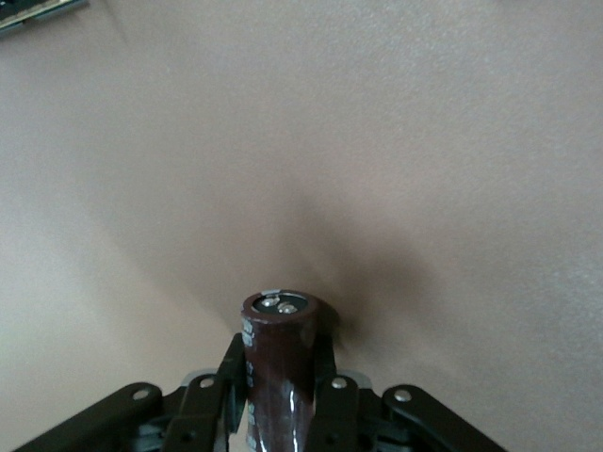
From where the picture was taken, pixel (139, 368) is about 204 millimeters away.
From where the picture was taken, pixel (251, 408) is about 140 millimeters away.
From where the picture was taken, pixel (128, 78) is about 162 millimeters away.
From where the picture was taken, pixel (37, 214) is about 204 millimeters away.
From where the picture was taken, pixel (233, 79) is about 145 millimeters away.
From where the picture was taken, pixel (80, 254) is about 199 millimeters away.
